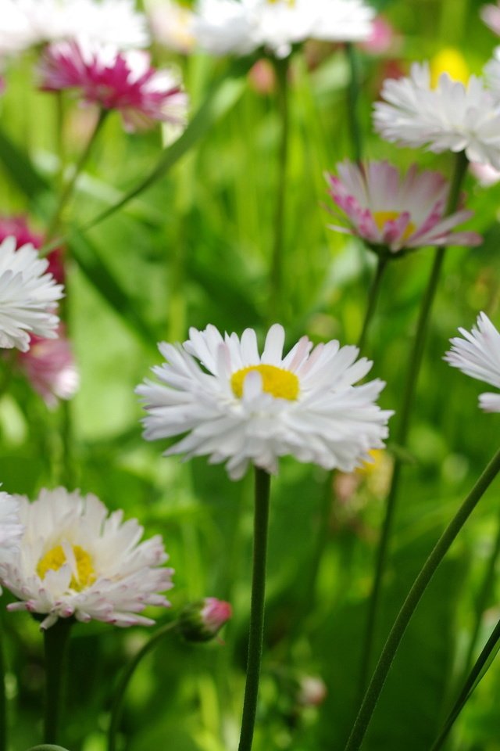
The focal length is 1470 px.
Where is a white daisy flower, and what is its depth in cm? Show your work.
Location: (265, 401)
Opposite edges: (136, 389), (391, 413)
Size in pixels = √((391 - 136)² + (413 - 389)²) = 256 px
True size ≈ 3.6 cm
Distance from the camera = focal length · true size / size in pixels = 1470 · 3.6 / 256 = 20.7 cm
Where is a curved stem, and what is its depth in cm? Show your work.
Location: (405, 426)
Opposite edges: (358, 688), (460, 152)
Size in pixels = √((460 - 358)² + (688 - 152)²) = 546 px
True size ≈ 11.1 cm
Distance from the camera = focal length · true size / size in pixels = 1470 · 11.1 / 546 = 29.9 cm
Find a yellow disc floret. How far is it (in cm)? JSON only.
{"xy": [269, 382], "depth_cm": 21.3}
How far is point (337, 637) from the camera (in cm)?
36.0
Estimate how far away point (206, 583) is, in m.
0.401
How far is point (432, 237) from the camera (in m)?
0.273
